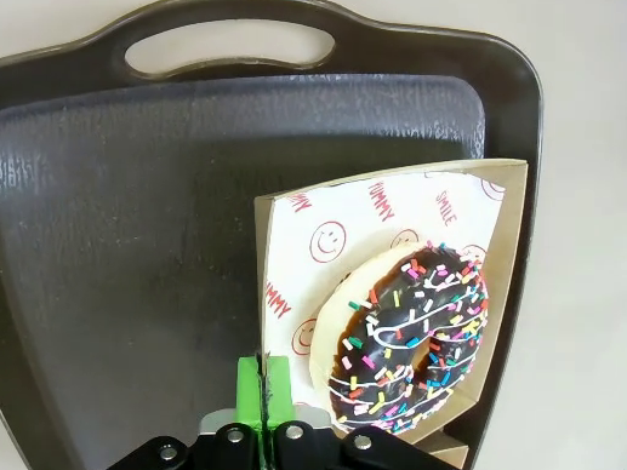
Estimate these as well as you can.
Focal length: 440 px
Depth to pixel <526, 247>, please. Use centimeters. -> 21.1
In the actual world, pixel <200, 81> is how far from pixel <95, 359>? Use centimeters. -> 15.2
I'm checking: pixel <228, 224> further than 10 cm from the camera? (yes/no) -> yes
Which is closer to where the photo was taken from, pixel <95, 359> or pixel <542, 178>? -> pixel <95, 359>
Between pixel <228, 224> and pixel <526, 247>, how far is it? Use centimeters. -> 15.1
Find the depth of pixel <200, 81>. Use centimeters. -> 17.9
